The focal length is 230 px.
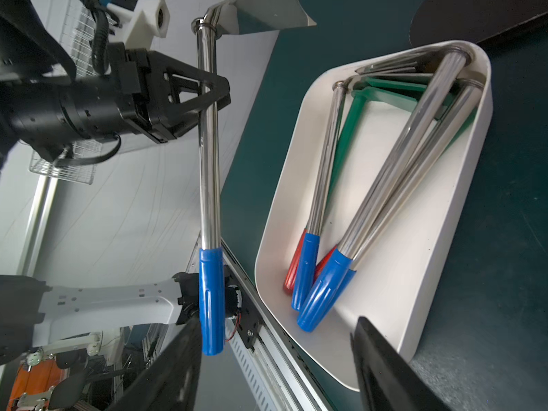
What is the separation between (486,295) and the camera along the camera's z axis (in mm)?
241

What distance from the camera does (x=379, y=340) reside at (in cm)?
8.0

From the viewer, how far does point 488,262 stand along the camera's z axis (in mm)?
245

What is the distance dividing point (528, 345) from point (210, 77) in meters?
0.388

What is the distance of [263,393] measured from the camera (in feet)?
1.415

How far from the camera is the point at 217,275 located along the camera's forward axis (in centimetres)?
24.8

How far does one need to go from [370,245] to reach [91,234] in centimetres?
66.5

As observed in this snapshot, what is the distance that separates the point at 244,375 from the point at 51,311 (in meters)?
0.348

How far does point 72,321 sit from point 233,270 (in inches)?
12.11

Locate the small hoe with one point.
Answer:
[209, 178]

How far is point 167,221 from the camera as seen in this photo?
26.92 inches

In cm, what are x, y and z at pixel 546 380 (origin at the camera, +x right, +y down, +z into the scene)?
(23.6, 14.2, 20.4)

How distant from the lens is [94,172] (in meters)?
0.508

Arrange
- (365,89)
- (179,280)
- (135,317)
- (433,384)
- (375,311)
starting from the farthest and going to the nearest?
1. (179,280)
2. (135,317)
3. (365,89)
4. (375,311)
5. (433,384)

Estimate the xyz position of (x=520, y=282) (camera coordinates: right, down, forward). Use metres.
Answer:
(0.239, 0.070, 0.226)

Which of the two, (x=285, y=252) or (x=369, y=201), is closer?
(x=369, y=201)

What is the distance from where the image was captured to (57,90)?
20.6 centimetres

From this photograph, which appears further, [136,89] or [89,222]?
[89,222]
